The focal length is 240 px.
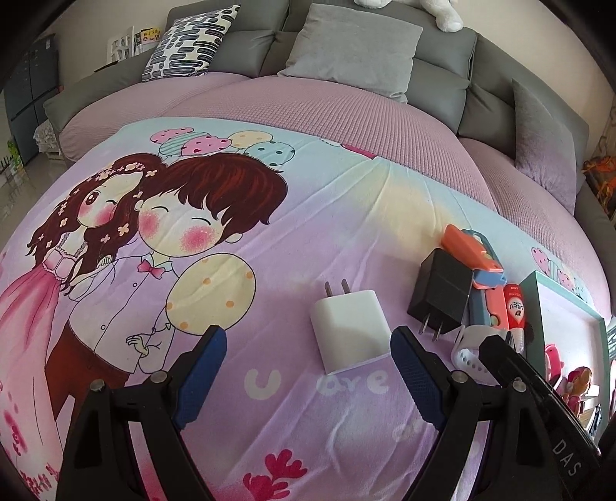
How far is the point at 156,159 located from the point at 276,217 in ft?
0.591

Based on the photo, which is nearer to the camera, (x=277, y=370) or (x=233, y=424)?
(x=233, y=424)

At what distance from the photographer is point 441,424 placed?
0.056m

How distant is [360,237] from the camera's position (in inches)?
7.60

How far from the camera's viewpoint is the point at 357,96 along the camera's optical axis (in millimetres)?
474

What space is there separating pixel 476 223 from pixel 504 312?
0.137 metres

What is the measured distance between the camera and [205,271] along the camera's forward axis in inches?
6.28

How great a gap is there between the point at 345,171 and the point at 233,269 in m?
0.167

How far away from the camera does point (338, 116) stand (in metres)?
0.373

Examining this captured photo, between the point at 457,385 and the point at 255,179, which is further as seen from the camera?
the point at 255,179

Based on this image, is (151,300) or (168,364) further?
(151,300)

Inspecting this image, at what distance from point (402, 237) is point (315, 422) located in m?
0.166

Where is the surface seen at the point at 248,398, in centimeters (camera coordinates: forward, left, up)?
(11.7, 3.3, -7.6)

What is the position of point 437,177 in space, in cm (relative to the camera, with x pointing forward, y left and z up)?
(32.9, -21.6, 14.6)

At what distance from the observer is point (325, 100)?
418 mm

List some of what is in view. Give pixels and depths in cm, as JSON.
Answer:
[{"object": "black adapter", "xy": [441, 296], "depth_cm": 14.4}, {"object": "white plastic charger cube", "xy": [350, 331], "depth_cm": 12.8}]

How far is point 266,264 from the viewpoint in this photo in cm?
16.8

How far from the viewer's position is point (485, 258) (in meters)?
0.160
